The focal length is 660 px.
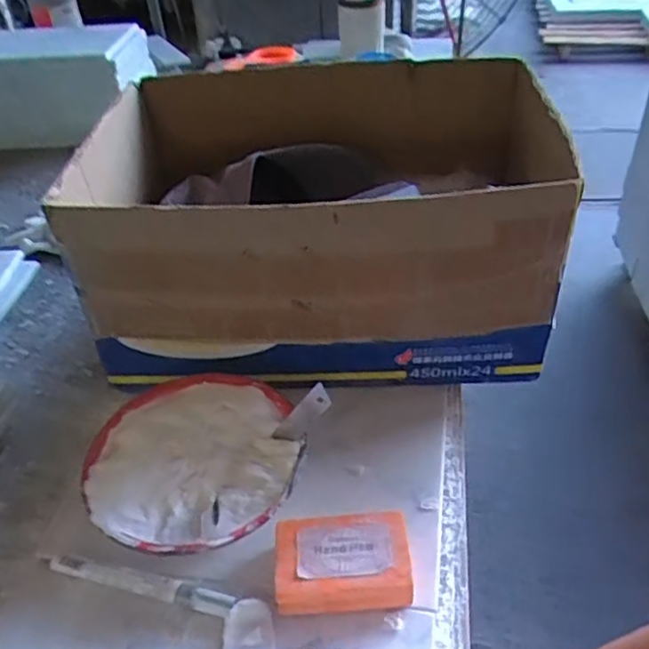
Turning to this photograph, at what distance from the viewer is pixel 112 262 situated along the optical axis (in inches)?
20.63

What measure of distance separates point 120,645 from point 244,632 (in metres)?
0.09

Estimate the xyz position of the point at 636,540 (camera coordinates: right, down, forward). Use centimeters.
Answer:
(64.8, 44.9, 136.4)

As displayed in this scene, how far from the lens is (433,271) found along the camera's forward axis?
51.3cm

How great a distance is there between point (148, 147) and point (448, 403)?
1.351ft

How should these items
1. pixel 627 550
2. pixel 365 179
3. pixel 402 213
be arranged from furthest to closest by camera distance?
pixel 627 550 → pixel 365 179 → pixel 402 213

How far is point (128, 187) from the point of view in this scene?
2.150ft

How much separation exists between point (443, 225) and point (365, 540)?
23.3 cm

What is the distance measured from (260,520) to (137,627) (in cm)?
11.4

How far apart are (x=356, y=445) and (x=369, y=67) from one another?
18.57 inches

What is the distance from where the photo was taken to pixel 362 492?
51.5 cm

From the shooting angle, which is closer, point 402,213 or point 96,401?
point 402,213

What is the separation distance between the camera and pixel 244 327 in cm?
56.3

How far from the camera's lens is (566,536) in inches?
53.64

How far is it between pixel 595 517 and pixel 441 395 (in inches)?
38.84

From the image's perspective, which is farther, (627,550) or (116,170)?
(627,550)

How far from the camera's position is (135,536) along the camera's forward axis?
0.46 metres

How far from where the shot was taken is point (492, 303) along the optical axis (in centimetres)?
53.8

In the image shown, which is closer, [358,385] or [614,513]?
[358,385]

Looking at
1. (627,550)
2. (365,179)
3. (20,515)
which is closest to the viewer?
(20,515)

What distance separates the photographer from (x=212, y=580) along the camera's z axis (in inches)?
18.87

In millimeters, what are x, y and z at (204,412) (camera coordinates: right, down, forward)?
(-97, 71, 530)

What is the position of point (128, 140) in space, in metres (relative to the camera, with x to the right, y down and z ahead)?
(-0.199, -0.188, 0.667)
